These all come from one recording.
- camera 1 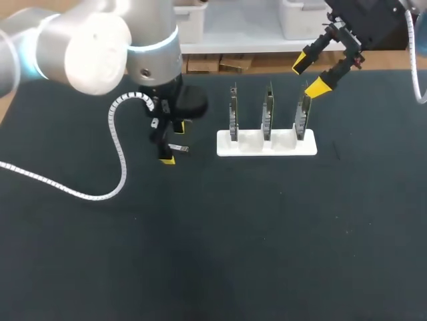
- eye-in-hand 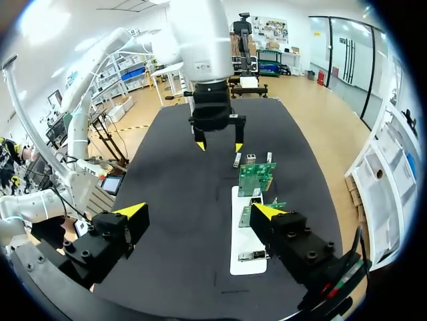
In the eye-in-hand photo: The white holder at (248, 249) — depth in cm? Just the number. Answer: 25.0
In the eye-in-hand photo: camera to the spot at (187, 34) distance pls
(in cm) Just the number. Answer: 17.1
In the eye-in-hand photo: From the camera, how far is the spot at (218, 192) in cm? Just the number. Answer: 36.6
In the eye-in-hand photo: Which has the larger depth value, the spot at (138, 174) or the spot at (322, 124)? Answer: spot at (322, 124)
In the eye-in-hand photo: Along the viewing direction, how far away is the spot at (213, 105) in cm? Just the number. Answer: 26.2
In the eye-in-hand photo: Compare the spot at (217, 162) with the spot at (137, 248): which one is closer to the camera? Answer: spot at (137, 248)
